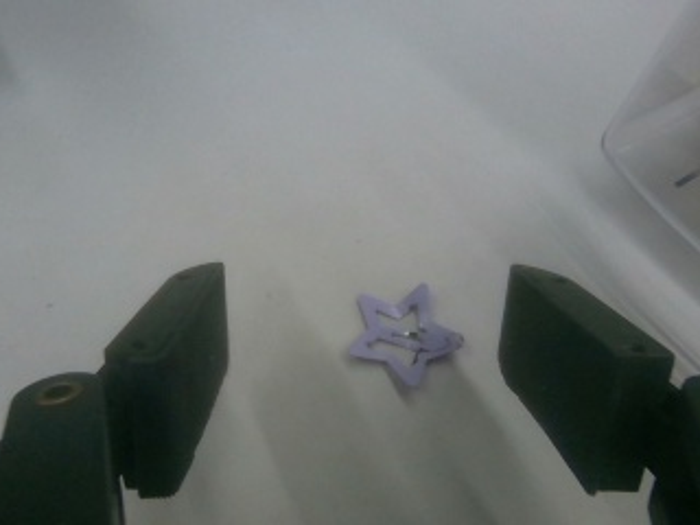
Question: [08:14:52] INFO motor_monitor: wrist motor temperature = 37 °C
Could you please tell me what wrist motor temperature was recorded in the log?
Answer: The recorded wrist motor temperature was 37 °C.

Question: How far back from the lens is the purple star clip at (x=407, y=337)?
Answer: 12.9 centimetres.

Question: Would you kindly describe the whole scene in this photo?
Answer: A purple star-shaped hair clip lies on a plain whitish surface between two dark gripper fingers. Part of a clear, plastic-looking container is visible at the upper right edge.

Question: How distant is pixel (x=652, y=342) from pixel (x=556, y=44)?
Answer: 17.6 centimetres or so.

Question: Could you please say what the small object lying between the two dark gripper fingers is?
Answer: A purple star-shaped hair clip.

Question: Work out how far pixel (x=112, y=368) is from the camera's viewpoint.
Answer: About 5.9 centimetres.

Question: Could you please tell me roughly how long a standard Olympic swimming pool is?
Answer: A standard Olympic swimming pool is 50 metres long.

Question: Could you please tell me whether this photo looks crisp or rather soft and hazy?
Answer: Rather soft and hazy.

